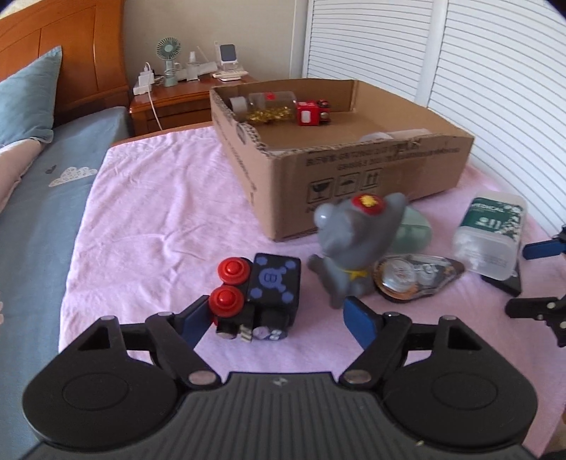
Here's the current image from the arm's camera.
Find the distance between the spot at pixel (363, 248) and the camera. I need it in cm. 13.6 centimeters
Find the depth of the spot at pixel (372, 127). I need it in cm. 36.2 centimeters
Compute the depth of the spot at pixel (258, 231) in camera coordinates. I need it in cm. 21.1 centimeters
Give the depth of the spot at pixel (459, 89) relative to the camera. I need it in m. 0.450 meters
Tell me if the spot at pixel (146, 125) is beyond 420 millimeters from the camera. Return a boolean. true
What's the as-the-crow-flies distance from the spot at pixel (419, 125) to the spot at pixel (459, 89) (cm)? 36.2 centimeters
